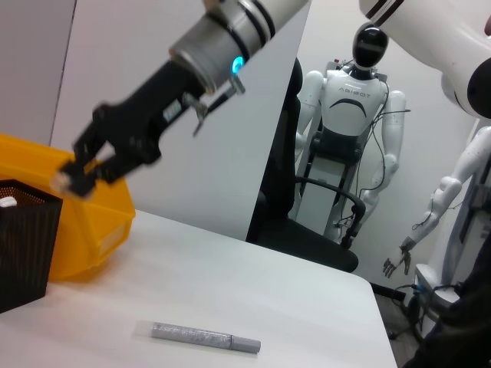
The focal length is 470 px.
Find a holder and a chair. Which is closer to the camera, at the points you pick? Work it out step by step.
Holder: pixel (23, 237), depth ≈ 44.3 cm
Chair: pixel (308, 229), depth ≈ 218.1 cm
Depths: 44.3 < 218.1
Answer: holder
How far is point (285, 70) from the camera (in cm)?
83.7
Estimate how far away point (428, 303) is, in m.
2.563
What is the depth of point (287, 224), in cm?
217.6
